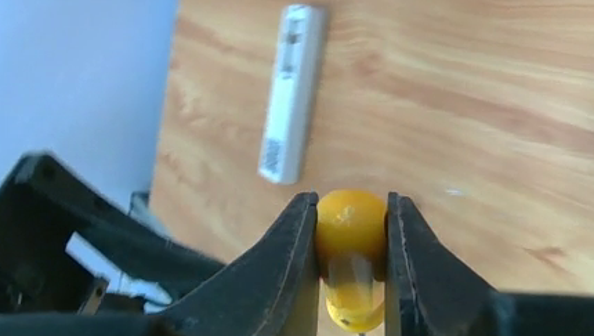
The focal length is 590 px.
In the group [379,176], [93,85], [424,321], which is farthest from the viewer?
[93,85]

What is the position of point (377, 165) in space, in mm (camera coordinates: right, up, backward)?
(59, 2, -427)

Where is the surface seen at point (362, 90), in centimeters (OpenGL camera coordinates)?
(5.0, 5.9, -44.2)

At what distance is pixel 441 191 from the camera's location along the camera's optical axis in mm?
373

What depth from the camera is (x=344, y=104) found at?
0.460 metres

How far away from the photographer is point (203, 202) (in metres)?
0.684

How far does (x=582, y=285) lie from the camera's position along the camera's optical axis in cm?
29.0

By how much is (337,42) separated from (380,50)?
0.181 ft

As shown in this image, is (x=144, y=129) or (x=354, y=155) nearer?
(x=354, y=155)

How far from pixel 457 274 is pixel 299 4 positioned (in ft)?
1.512

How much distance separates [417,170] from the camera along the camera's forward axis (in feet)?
1.284

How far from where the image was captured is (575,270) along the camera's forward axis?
0.294 metres

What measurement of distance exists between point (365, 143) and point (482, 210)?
0.120 m

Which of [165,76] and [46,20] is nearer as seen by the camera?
[46,20]

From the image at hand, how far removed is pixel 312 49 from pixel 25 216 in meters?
0.254

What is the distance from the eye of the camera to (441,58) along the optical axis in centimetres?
37.4

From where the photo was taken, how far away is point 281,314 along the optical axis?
0.075 meters

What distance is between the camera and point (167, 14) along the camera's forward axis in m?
0.806

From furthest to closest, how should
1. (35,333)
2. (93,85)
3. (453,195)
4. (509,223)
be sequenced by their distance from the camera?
(93,85) > (453,195) > (509,223) > (35,333)

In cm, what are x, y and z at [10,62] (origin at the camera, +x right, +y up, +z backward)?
(-34.6, 12.9, -74.4)

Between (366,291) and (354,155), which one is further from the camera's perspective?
(354,155)

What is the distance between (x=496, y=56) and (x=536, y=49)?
28 mm
